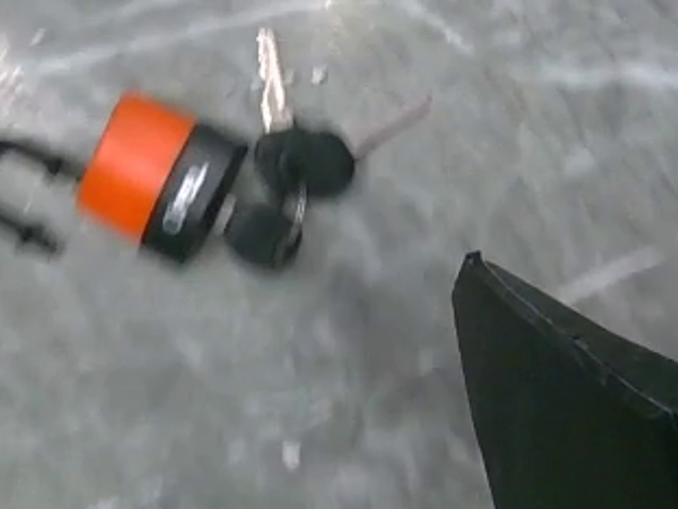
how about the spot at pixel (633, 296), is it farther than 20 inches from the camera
No.
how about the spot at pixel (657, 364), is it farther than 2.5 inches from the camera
Yes.
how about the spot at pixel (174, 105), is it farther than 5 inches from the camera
Yes.
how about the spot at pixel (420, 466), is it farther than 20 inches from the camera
No.
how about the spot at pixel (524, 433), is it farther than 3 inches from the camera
Yes.
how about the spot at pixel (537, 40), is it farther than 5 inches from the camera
Yes.
